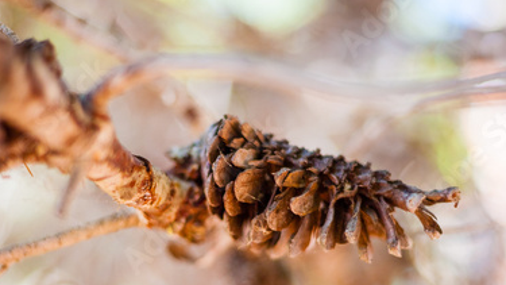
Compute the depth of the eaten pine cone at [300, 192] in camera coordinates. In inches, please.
Depth: 5.3 in.
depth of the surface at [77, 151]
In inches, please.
4.3 in from the camera.
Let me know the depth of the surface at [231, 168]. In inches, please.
Somewhere near 5.4 in.
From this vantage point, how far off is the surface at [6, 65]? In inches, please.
The surface at [6, 65] sits about 3.7 in away.
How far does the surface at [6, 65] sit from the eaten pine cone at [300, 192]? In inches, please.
The distance is about 2.9 in.
